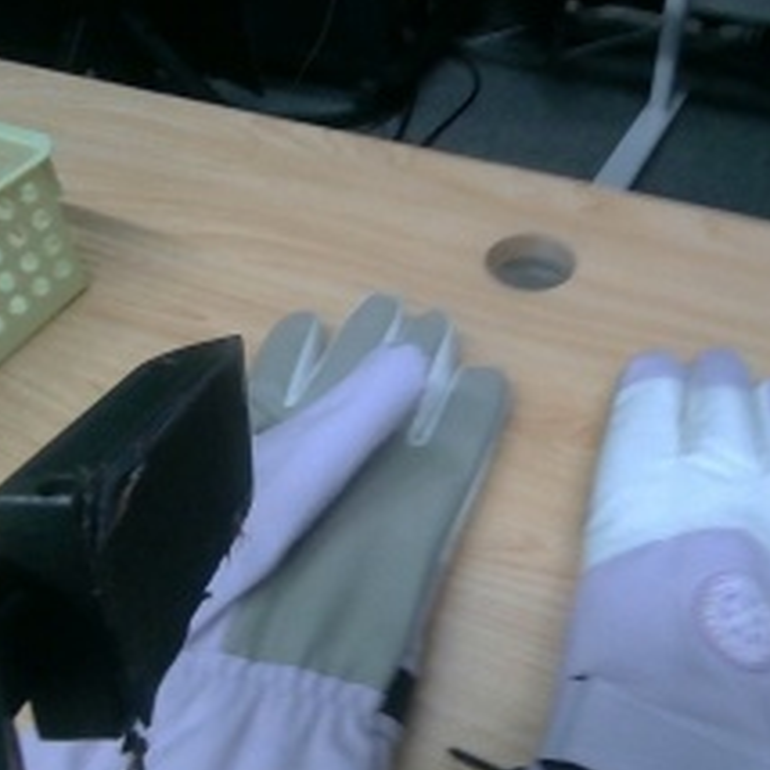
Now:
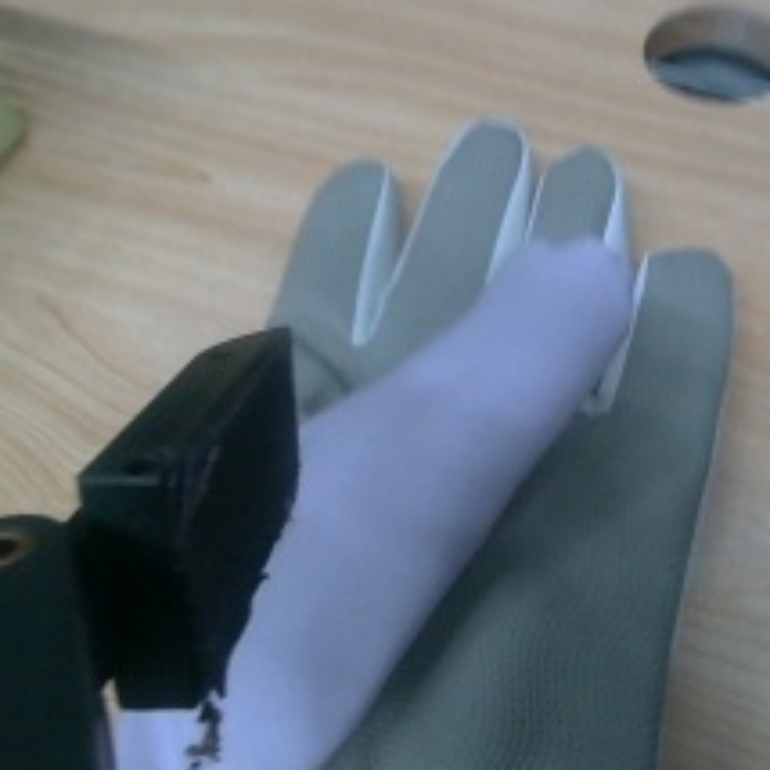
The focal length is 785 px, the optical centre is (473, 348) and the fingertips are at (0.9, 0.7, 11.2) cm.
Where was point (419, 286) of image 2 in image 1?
[327, 376]
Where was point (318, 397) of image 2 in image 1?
[261, 435]
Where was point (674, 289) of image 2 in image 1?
[474, 386]
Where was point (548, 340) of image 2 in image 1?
[380, 390]
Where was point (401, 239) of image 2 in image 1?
[320, 354]
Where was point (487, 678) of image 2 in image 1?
[332, 566]
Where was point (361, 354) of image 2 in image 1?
[288, 411]
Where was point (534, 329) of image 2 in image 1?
[373, 384]
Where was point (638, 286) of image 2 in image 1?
[452, 381]
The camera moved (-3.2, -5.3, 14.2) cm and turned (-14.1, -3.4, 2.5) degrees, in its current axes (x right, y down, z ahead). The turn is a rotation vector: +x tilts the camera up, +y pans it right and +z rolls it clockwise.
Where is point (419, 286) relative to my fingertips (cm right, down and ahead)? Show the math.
In image 1: (327, 376)
Lens distortion: small
With the camera's turn undone = (327, 376) rotated by (14.1, 3.4, -2.5) degrees = (370, 186)
Disparity in y = 186 - 286 = -100 px
Pixels from centre = 186 - 348 = -162 px
Depth = (focal length * move down - pixels from centre * move ahead) / disparity = (785 * (-5.3) - (-162) * 14.2) / (-100) = (-4160.5 - (-2300.4)) / (-100) = -1860.1 / (-100) = 18.6 cm
Right of the camera = (x - centre x) * depth / focal length = (419 - 473) * 18.6 / 785 = -1.3 cm
Down from the camera = (y - centre y) * depth / focal length = (286 - 348) * 18.6 / 785 = -1.5 cm
From the fingertips = (right, down, depth) - fingertips = (-1.3, -1.5, 18.6) - (0.9, 0.7, 11.2) = (-2.2, -2.2, 7.4) cm
Between the fingers? no
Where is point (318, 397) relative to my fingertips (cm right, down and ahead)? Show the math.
In image 1: (261, 435)
Lens distortion: small
With the camera's turn undone = (261, 435) rotated by (14.1, 3.4, -2.5) degrees = (310, 249)
Disparity in y = 249 - 397 = -148 px
Pixels from centre = 249 - 348 = -99 px
Depth = (focal length * move down - pixels from centre * move ahead) / disparity = (785 * (-5.3) - (-99) * 14.2) / (-148) = (-4160.5 - (-1405.8)) / (-148) = -2754.7 / (-148) = 18.6 cm
Right of the camera = (x - centre x) * depth / focal length = (318 - 473) * 18.6 / 785 = -3.7 cm
Down from the camera = (y - centre y) * depth / focal length = (397 - 348) * 18.6 / 785 = 1.2 cm
From the fingertips = (right, down, depth) - fingertips = (-3.7, 1.2, 18.6) - (0.9, 0.7, 11.2) = (-4.6, 0.5, 7.4) cm
Between the fingers? no
